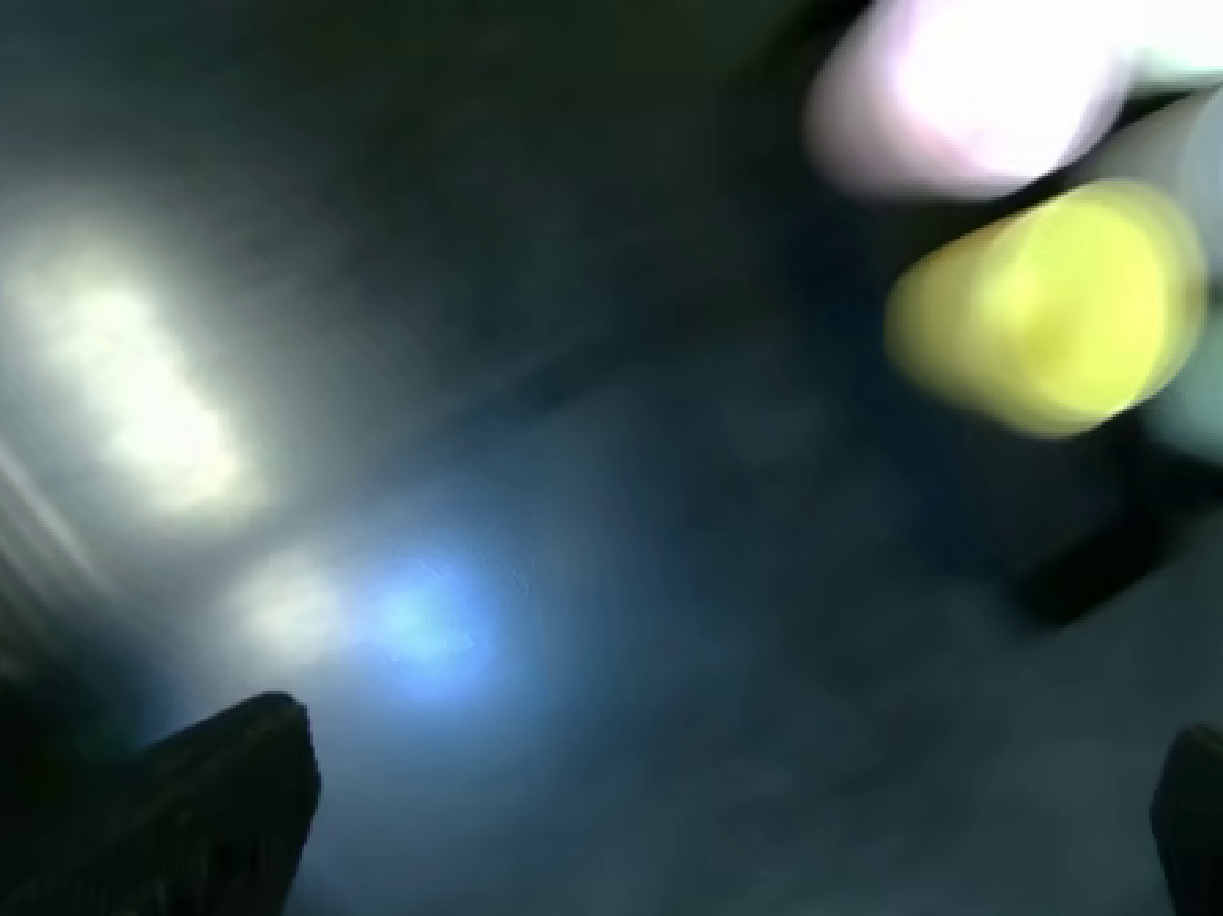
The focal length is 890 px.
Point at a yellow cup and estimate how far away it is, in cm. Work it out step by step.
Pixel: (1043, 305)
Endpoints: (1010, 218), (1098, 422)
Apparent span = √((1098 - 1010)² + (422 - 218)²) = 222 px
Actual span ≈ 7.3 cm
Distance from the camera = focal length · actual span / apparent span = 890 · 7.3 / 222 = 29.3 cm
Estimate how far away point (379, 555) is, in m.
0.325
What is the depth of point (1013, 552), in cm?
39.4
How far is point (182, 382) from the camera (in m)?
0.300
